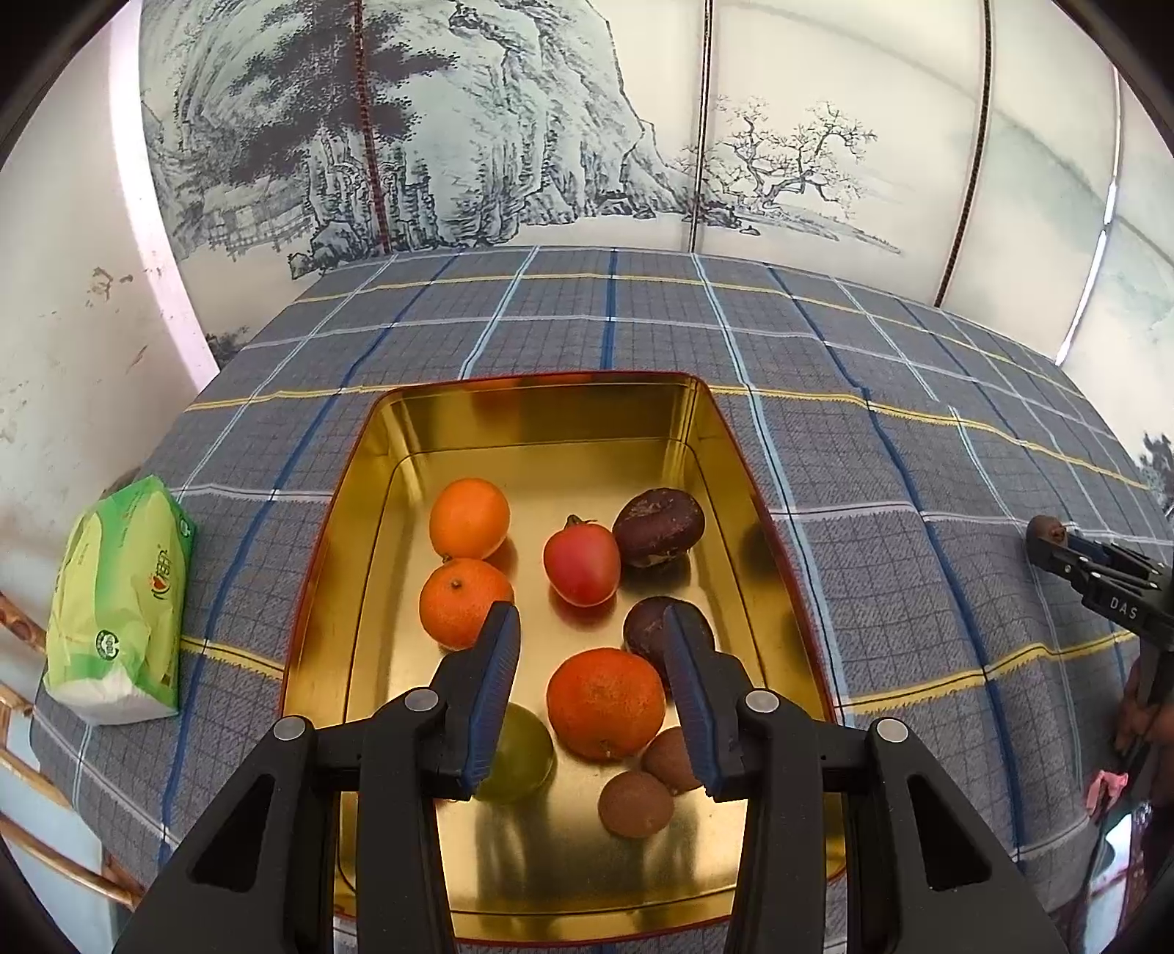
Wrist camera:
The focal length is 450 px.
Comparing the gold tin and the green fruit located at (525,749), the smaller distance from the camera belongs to the green fruit.
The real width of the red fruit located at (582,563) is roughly 3.5 cm.
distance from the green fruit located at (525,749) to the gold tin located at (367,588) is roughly 11.6 cm
